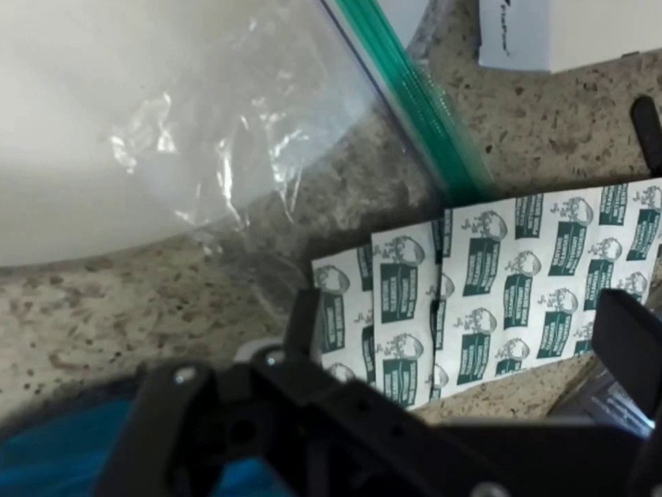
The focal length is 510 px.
For point (656, 404) and the white-and-green foil packet sheet @ (516, 277), whose distance to the camera is larger? Tell me briefly.
Probably the white-and-green foil packet sheet @ (516, 277).

How much farther from the camera is point (636, 79) than point (422, 446)? Tell me briefly.
Estimated 5.5 in.

Looking at this photo, what's the depth of point (354, 230)? Tell me briefly.
About 8.1 in.

How far is point (548, 397) from me, looking through this camera? Tell me briefly.
The camera is 11.1 in from point (548, 397).

For this image, is point (561, 103) less than 10 in away from the camera? Return a boolean.
true

Can you tell how far point (612, 112) is from the camera? Tell me briefly.
Somewhere near 8.8 in.

